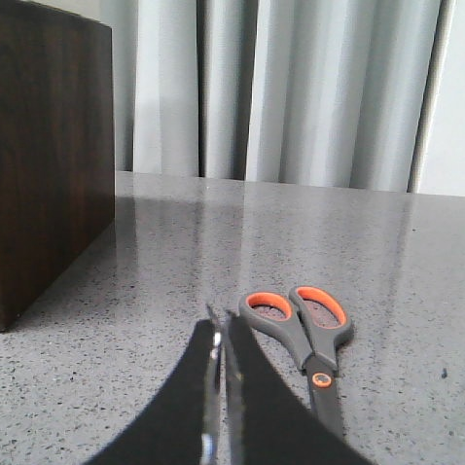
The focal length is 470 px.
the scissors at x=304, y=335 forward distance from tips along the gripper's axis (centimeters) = 17
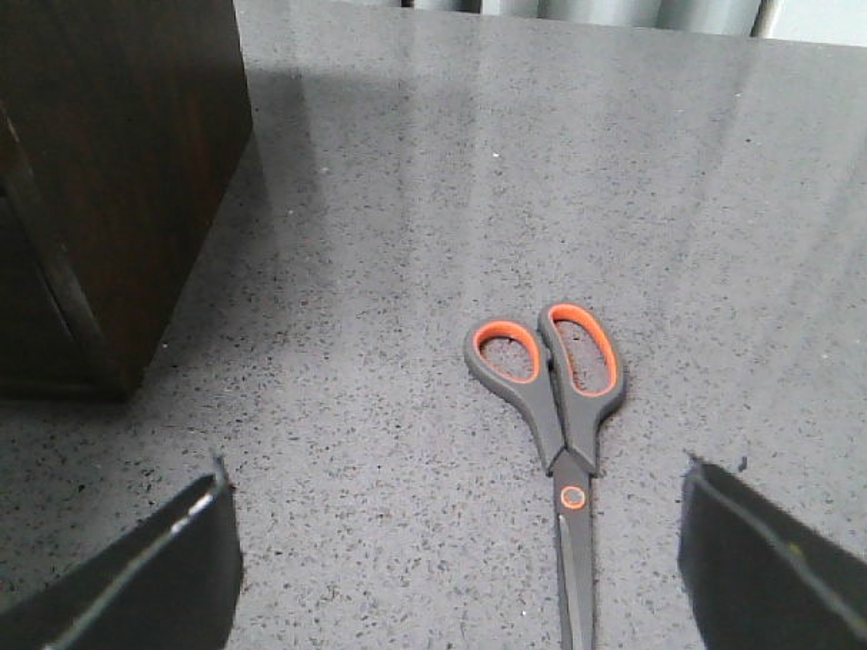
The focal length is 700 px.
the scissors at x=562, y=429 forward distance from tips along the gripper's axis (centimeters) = 18
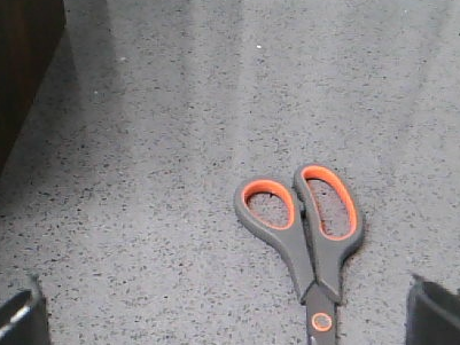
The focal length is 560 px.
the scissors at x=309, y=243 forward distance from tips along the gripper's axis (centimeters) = 20
